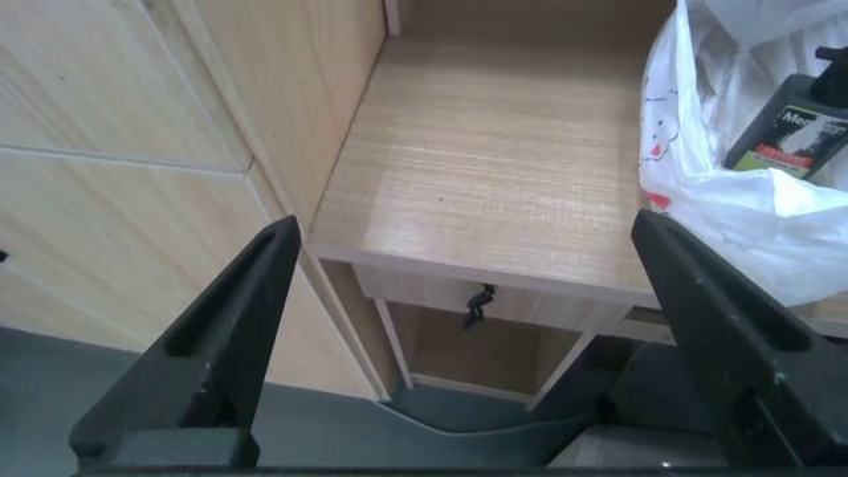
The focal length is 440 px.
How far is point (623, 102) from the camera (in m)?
0.452
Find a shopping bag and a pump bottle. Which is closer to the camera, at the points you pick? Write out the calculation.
Shopping bag: at (742, 211), depth ≈ 25.7 cm
Pump bottle: at (795, 126), depth ≈ 33.5 cm
Depths: 25.7 < 33.5
Answer: shopping bag
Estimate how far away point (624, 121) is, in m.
0.439
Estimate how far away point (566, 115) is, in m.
0.446
